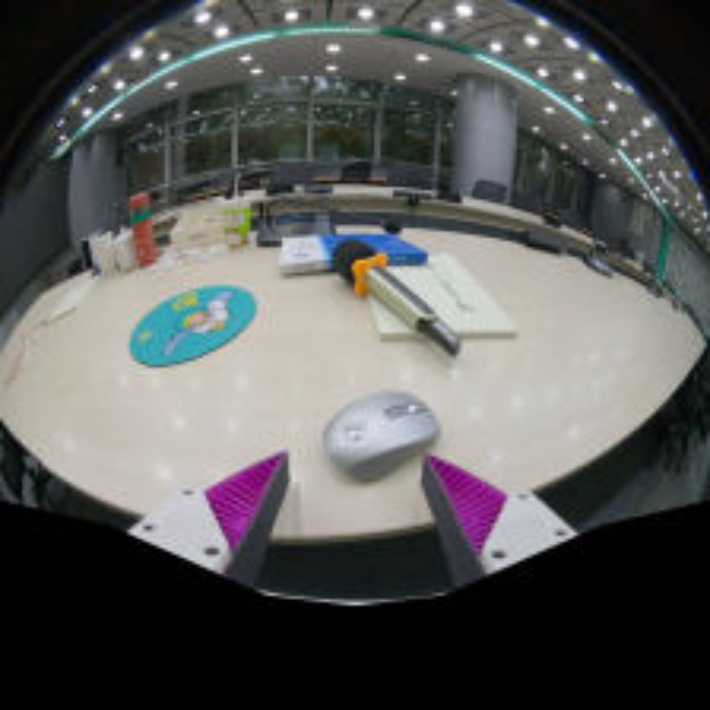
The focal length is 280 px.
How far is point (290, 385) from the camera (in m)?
0.279
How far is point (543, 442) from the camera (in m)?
0.221
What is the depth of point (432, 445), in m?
0.226
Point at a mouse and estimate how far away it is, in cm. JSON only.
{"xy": [378, 432], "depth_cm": 20.0}
